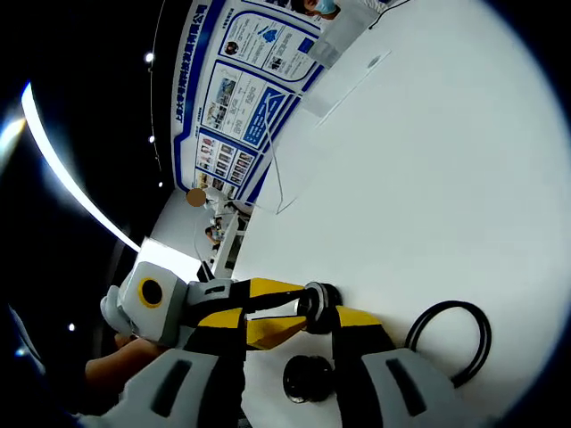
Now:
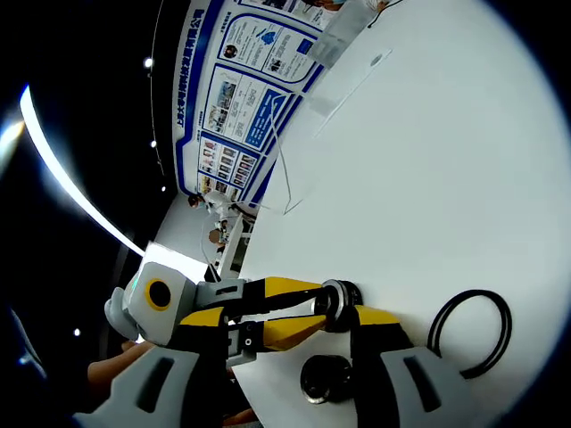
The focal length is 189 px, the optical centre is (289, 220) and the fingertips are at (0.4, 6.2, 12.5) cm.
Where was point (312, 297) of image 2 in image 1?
[296, 298]
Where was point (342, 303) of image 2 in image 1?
[322, 305]
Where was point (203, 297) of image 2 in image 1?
[193, 296]
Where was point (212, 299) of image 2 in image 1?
[201, 298]
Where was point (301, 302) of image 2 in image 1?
[285, 303]
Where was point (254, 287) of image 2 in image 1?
[240, 287]
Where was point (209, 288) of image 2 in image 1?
[199, 287]
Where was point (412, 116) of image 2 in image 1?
[404, 119]
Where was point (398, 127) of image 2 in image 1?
[390, 130]
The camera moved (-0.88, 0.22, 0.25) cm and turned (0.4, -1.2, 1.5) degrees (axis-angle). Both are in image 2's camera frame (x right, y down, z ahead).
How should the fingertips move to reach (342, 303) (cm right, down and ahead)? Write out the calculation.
Same point in image 1: (322, 305)
Lens distortion: too large to triangulate
Estimated depth ≈ 12.0 cm
Right of the camera ≈ 3.8 cm
Down from the camera ≈ 5.9 cm
From the fingertips = (right, down, depth) - fingertips = (3.8, 5.9, 12.0) - (0.4, 6.2, 12.5) = (3.4, -0.3, -0.5) cm
Between the fingers? maybe
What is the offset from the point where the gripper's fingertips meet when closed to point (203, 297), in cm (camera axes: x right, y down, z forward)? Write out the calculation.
Same point in image 1: (193, 296)
Lens distortion: too large to triangulate
Estimated depth ≈ 16.0 cm
Right of the camera ≈ -8.3 cm
Down from the camera ≈ 7.5 cm
From the fingertips = (right, down, depth) - fingertips = (-8.3, 7.5, 16.0) - (0.4, 6.2, 12.5) = (-8.7, 1.3, 3.5) cm
Between the fingers? no
